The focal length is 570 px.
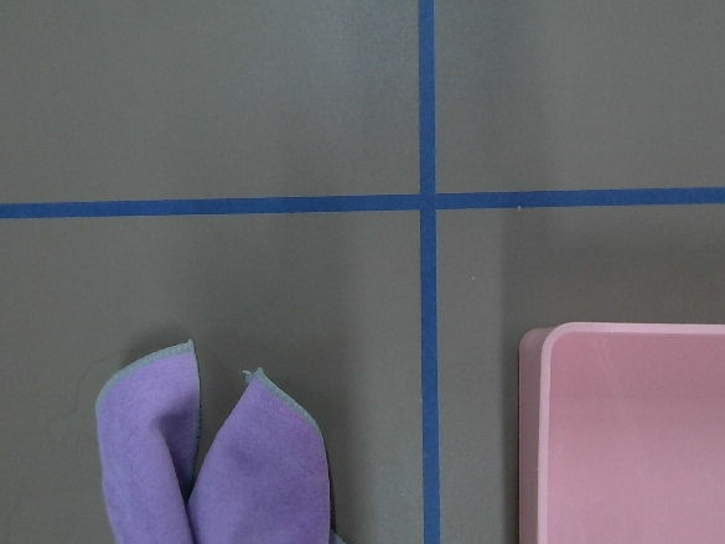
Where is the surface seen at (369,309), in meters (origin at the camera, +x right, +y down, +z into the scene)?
(0.005, 0.023, 0.360)

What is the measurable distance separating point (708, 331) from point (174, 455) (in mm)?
294

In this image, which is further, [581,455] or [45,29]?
[45,29]

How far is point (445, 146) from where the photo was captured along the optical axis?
0.359 m

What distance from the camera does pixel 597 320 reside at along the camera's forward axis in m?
0.348

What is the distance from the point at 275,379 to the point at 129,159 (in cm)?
17.3

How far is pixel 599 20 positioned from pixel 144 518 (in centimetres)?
39.1

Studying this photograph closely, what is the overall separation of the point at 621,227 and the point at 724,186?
0.217 ft

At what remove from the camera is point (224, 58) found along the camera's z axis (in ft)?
1.223

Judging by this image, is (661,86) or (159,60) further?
(159,60)

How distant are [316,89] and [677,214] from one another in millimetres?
236

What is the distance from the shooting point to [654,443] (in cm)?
34.2

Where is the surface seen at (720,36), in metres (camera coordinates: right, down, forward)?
(0.219, -0.144, 0.347)

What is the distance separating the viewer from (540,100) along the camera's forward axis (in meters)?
0.355

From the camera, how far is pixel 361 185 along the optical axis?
36.3 centimetres

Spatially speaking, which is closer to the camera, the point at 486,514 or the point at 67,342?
the point at 486,514

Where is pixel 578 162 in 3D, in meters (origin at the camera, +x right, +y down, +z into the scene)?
(0.133, -0.067, 0.352)

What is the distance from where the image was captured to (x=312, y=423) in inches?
13.18

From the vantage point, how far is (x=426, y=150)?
360 mm

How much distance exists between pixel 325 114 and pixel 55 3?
20.0 cm

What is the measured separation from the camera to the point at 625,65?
35.1 centimetres
